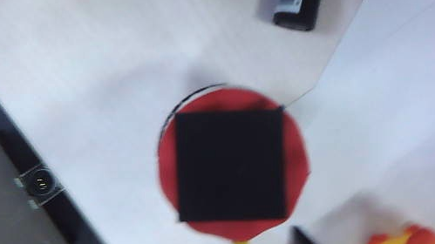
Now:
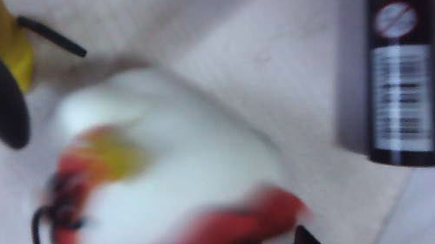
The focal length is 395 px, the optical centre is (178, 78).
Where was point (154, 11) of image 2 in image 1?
out of view
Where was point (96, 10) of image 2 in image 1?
out of view
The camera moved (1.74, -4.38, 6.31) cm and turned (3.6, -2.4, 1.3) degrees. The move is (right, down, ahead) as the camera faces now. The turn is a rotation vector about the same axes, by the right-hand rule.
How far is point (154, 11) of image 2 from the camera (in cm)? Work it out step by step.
Match in image 1: out of view, so can't triangulate
Estimated depth ~ 12.7 cm
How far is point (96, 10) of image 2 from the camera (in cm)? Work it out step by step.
Match in image 1: out of view, so can't triangulate
Estimated depth ~ 12.8 cm
